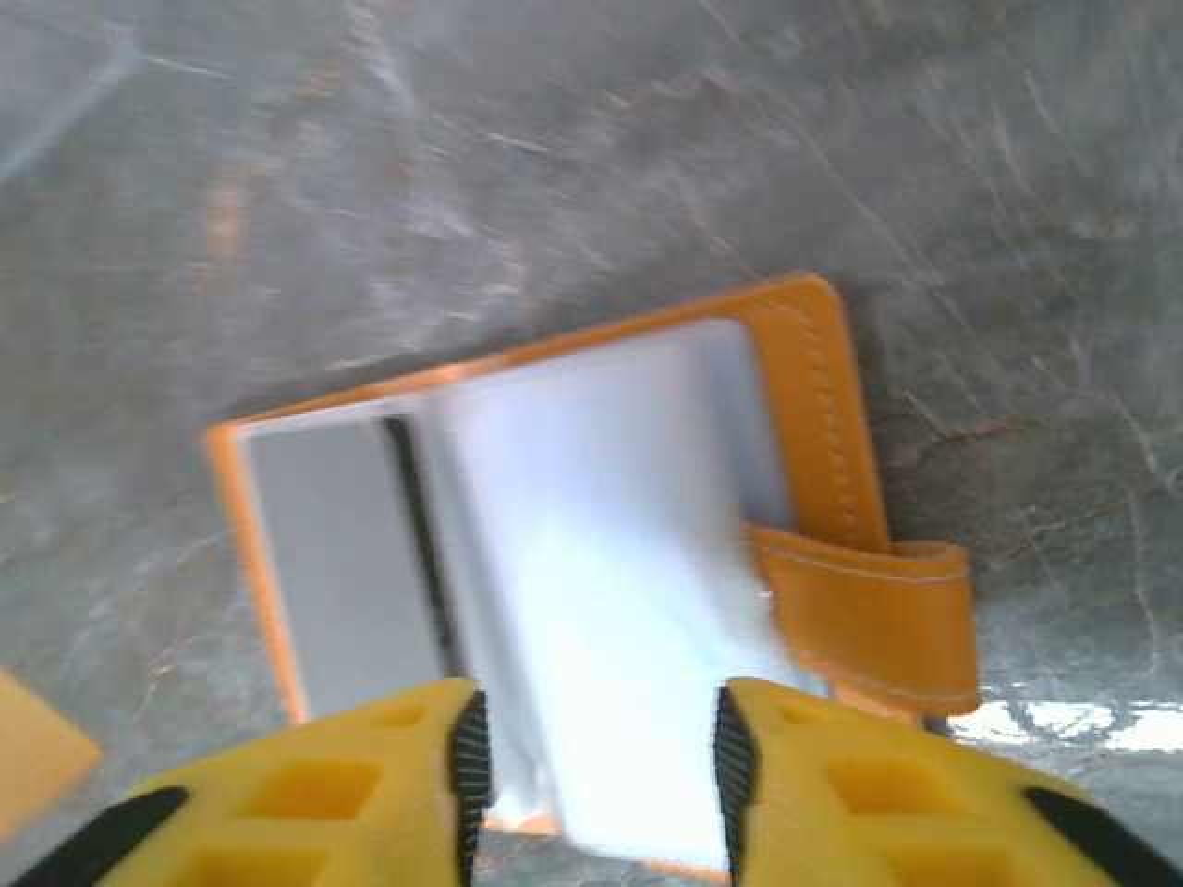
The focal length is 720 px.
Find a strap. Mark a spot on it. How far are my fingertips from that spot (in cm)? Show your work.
Where the fingertips would meet: pixel (601, 709), depth ≈ 9.3 cm
Strap: pixel (880, 623), depth ≈ 10.2 cm
Forward = object depth - fingertip depth = 10.2 - 9.3 = 0.9 cm
Right of the fingertips ≈ 4.0 cm
Down from the fingertips ≈ -0.9 cm
Distance = √(forward² + right² + down²) = √(0.9² + 4.0² + (-0.9)²) = 4.2 cm
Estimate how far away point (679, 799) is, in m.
0.127
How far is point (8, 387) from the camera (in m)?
0.242
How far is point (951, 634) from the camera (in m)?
0.099
